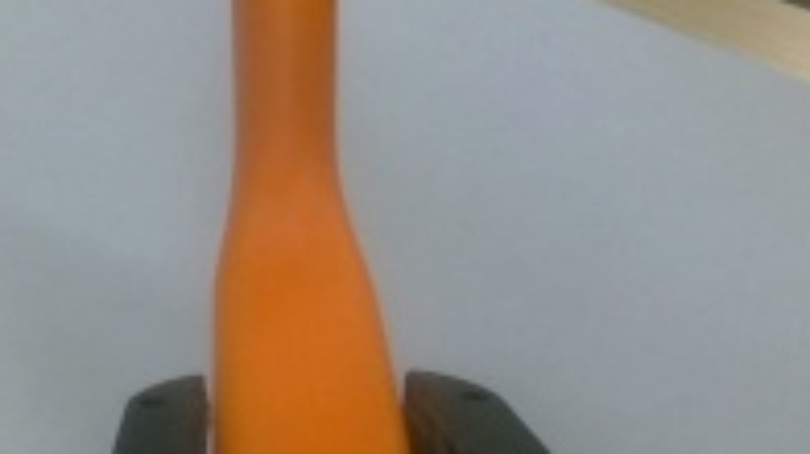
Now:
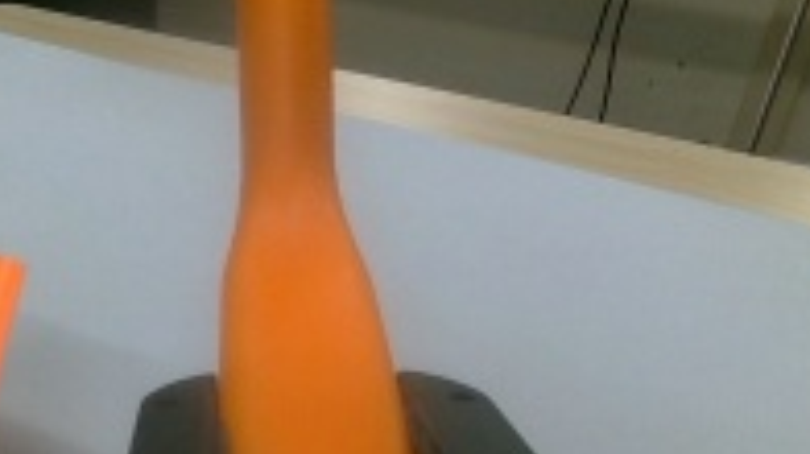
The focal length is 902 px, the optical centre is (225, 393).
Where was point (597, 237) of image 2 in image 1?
[549, 62]
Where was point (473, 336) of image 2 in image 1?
[394, 164]
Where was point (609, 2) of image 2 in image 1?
out of view
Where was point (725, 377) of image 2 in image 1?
[659, 237]
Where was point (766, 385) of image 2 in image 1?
[700, 250]
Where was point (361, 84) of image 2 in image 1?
out of view
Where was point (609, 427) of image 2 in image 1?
[526, 282]
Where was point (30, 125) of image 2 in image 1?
out of view
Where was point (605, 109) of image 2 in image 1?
out of view
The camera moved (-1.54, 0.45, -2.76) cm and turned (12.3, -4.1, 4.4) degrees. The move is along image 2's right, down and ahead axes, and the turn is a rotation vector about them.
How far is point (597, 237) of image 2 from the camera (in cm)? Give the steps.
Same point in image 1: (549, 62)
Lens distortion: small
Without the rotation = (549, 62) rotated by (-12.3, 4.1, -4.4) degrees = (585, 238)
Shift in x = 585 - 597 = -12 px
Pixels from centre = 585 - 225 = 360 px
Depth = (focal length * move right - pixels from centre * move ahead) / shift = (902 * (-1.54) - 360 * (-2.76)) / (-12) = (-1389.08 - (-993.6)) / (-12) = -395.48 / (-12) = 33.0 cm
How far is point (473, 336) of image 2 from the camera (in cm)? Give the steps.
Same point in image 1: (394, 164)
Lens distortion: small
Without the rotation = (394, 164) rotated by (-12.3, 4.1, -4.4) degrees = (445, 346)
Shift in x = 445 - 473 = -28 px
Pixels from centre = 445 - 225 = 220 px
Depth = (focal length * move right - pixels from centre * move ahead) / shift = (902 * (-1.54) - 220 * (-2.76)) / (-28) = (-1389.08 - (-607.2)) / (-28) = -781.88 / (-28) = 27.9 cm
